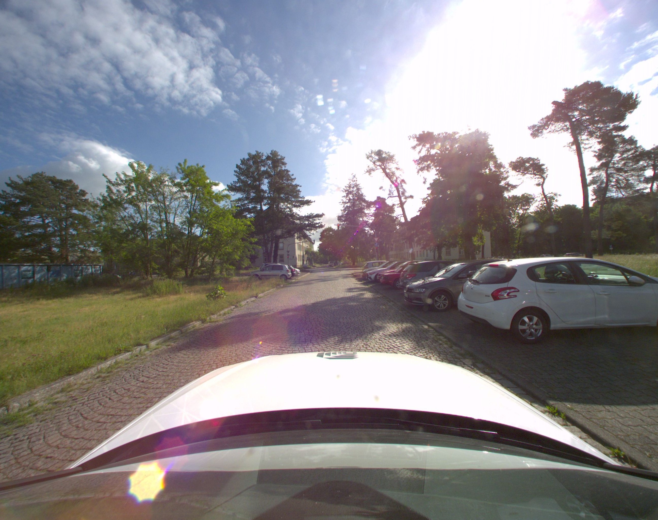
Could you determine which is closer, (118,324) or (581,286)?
(581,286)

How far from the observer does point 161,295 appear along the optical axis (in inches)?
485

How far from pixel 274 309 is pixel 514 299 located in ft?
21.7

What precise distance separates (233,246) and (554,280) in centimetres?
2088

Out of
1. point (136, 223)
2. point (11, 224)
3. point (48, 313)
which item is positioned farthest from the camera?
point (11, 224)

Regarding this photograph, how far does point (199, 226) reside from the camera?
61.9ft

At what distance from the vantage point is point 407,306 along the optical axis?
825 cm

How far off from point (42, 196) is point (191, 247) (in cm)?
4207

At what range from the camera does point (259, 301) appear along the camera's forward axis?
10473mm

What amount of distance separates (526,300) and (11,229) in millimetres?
63071

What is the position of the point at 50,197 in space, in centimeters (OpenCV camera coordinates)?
(-4849, -1022, 4210)

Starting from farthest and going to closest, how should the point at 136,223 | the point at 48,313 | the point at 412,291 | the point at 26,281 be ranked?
the point at 136,223 > the point at 26,281 > the point at 48,313 > the point at 412,291

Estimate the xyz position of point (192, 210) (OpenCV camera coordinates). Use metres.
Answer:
(-11.95, -3.99, 20.90)

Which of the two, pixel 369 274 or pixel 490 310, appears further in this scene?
pixel 369 274

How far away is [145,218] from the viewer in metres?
21.4

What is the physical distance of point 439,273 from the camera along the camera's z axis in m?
8.61

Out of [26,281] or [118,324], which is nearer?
[118,324]

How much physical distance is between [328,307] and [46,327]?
7722 mm

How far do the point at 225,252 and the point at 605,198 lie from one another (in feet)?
198

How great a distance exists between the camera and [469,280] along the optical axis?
218 inches

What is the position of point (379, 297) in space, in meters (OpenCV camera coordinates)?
(1.99, 1.67, 10.62)

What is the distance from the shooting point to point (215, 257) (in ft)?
65.5

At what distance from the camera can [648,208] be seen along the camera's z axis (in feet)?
131
